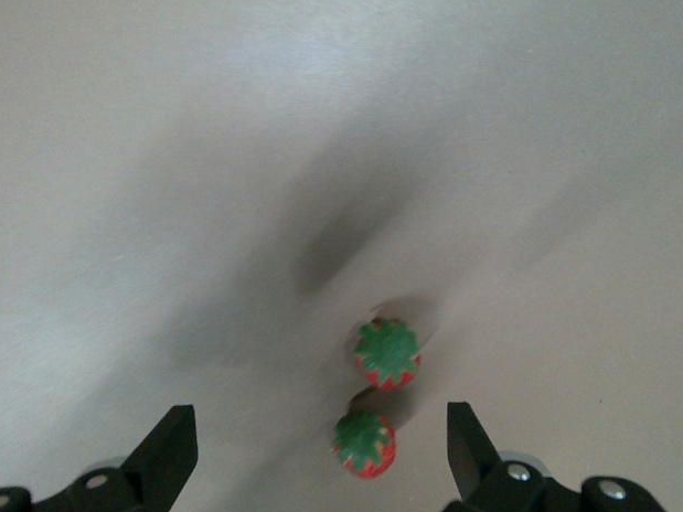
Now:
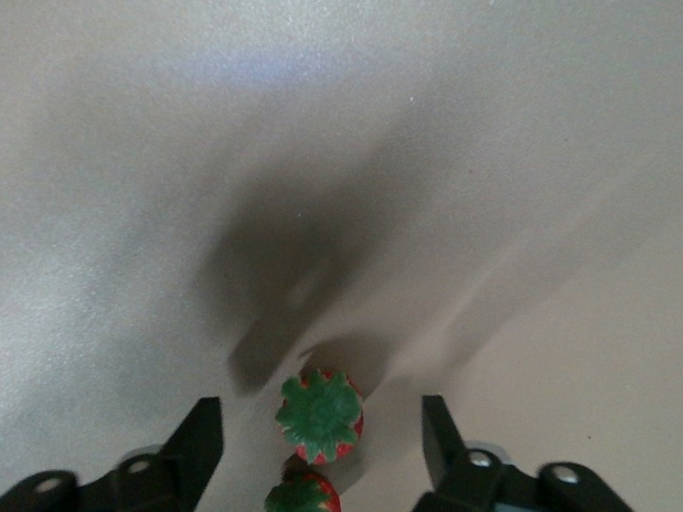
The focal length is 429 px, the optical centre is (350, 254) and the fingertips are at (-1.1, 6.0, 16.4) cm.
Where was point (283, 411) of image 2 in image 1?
[360, 345]
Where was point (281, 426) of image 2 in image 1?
[360, 356]
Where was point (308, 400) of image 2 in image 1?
[380, 337]
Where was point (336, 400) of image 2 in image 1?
[402, 339]
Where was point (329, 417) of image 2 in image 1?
[396, 351]
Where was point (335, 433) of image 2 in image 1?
[401, 362]
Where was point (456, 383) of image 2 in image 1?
[494, 340]
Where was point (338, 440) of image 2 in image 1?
[402, 368]
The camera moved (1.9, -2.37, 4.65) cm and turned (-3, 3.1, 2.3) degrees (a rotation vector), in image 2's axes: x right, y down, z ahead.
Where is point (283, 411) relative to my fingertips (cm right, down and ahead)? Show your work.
Same point in image 1: (360, 345)
Lens distortion: small
With the camera's turn undone = (360, 345) rotated by (3, -3.1, -2.3) degrees = (340, 322)
Disparity in y = 322 - 411 = -89 px
Pixels from centre = 322 - 254 = 68 px
Depth = (focal length × move down - pixels from centre × move ahead) / disparity = (429 × (-2.37) - 68 × 4.65) / (-89) = (-1016.73 - 316.2) / (-89) = -1332.93 / (-89) = 15.0 cm
Right of the camera = (x - centre x) × depth / focal length = (283 - 350) × 15.0 / 429 = -2.3 cm
Down from the camera = (y - centre y) × depth / focal length = (411 - 254) × 15.0 / 429 = 5.5 cm
Offset = (right, down, depth) - fingertips = (-2.3, 5.5, 15.0) - (-1.1, 6.0, 16.4) = (-1.2, -0.5, -1.4) cm
Is that point where the fingertips would close? yes
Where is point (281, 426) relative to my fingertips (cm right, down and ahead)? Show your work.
Same point in image 1: (360, 356)
Lens distortion: small
With the camera's turn undone = (360, 356) rotated by (3, -3.1, -2.3) degrees = (340, 333)
Disparity in y = 333 - 426 = -93 px
Pixels from centre = 333 - 254 = 79 px
Depth = (focal length × move down - pixels from centre × move ahead) / disparity = (429 × (-2.37) - 79 × 4.65) / (-93) = (-1016.73 - 367.35) / (-93) = -1384.08 / (-93) = 14.9 cm
Right of the camera = (x - centre x) × depth / focal length = (281 - 350) × 14.9 / 429 = -2.4 cm
Down from the camera = (y - centre y) × depth / focal length = (426 - 254) × 14.9 / 429 = 6.0 cm
Offset = (right, down, depth) - fingertips = (-2.4, 6.0, 14.9) - (-1.1, 6.0, 16.4) = (-1.3, 0.0, -1.5) cm
Is that point where the fingertips would close? yes
